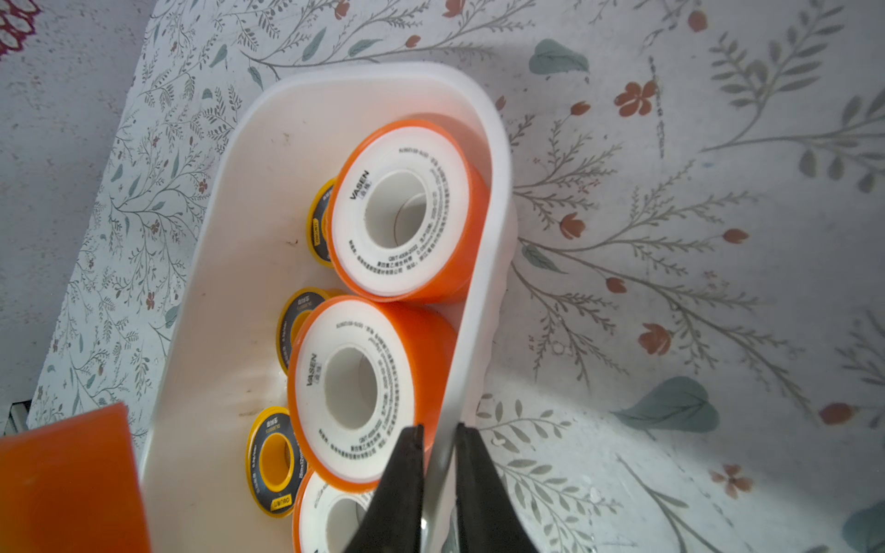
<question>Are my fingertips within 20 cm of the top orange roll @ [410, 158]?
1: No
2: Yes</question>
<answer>2</answer>
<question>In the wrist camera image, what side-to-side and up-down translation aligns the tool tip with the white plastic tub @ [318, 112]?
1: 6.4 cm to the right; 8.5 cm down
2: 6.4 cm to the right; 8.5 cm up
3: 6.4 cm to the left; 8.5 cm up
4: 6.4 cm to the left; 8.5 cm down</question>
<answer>3</answer>
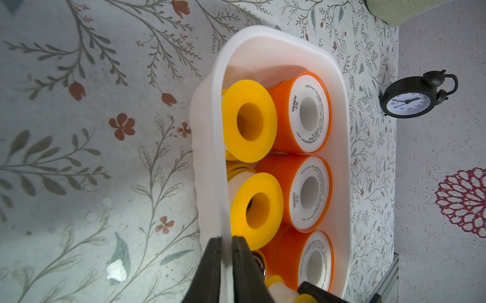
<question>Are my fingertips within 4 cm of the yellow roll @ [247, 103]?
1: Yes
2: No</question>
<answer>2</answer>
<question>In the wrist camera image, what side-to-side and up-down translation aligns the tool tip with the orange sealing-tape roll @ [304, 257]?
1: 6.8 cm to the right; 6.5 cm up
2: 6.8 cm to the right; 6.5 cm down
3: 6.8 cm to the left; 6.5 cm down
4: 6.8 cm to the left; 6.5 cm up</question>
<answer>2</answer>
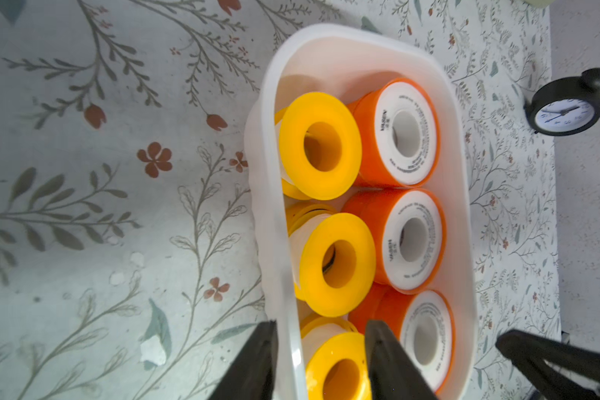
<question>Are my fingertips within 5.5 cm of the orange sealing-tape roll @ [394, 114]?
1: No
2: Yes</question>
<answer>1</answer>
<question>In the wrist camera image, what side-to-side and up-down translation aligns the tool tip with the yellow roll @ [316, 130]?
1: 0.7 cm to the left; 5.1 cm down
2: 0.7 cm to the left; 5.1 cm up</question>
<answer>2</answer>
